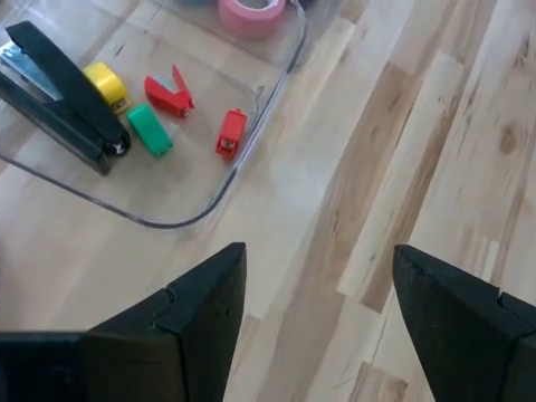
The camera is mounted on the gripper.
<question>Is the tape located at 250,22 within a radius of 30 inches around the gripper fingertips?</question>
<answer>Yes.</answer>
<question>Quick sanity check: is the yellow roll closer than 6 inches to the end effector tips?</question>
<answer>No.</answer>
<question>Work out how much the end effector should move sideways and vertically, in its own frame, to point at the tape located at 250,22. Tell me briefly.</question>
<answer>The gripper should go 1.9 inches left and 3.9 inches up.</answer>
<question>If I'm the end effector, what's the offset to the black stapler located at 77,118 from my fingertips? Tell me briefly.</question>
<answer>You'd move 6.3 inches left, 1.0 inches up and 6.4 inches forward.</answer>
